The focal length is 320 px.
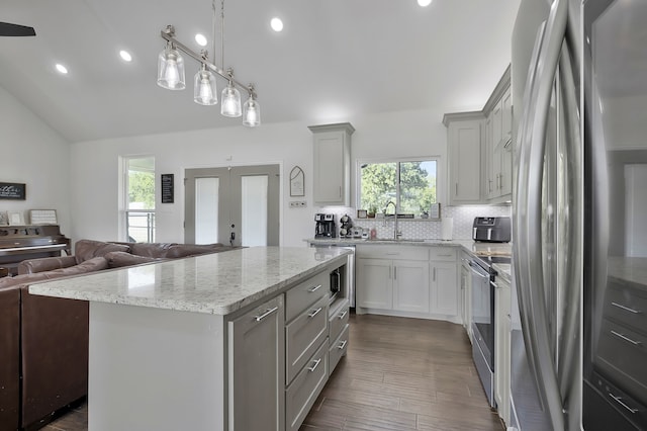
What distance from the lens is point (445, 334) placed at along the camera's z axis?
3398 millimetres

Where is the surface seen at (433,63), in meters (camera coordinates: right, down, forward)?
(1.33, -1.85, 3.83)

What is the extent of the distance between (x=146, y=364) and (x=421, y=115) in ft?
14.3

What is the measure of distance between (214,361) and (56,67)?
19.8 ft

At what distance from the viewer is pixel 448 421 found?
1971mm

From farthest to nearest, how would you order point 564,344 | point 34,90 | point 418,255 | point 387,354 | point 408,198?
point 34,90 > point 408,198 > point 418,255 > point 387,354 > point 564,344

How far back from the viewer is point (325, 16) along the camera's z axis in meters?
3.47

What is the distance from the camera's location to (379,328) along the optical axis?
3.57 meters

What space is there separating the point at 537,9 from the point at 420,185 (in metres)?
4.08

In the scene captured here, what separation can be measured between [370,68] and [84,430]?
14.1 feet

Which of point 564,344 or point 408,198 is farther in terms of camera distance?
point 408,198

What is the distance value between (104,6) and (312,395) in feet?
16.2

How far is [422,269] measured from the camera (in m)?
3.83

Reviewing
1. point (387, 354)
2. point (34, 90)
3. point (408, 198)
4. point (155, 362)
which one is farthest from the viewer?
point (34, 90)

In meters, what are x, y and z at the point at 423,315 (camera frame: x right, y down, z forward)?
(1.24, 1.24, 3.91)

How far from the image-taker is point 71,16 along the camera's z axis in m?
4.17

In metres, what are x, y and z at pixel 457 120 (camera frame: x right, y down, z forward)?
(1.68, -1.18, 3.94)

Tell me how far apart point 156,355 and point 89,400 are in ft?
1.37

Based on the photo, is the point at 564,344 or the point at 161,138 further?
the point at 161,138

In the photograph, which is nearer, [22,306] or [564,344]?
[564,344]

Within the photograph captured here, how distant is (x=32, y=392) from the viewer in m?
1.86

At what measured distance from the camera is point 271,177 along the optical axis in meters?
5.18

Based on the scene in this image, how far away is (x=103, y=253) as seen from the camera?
13.8ft
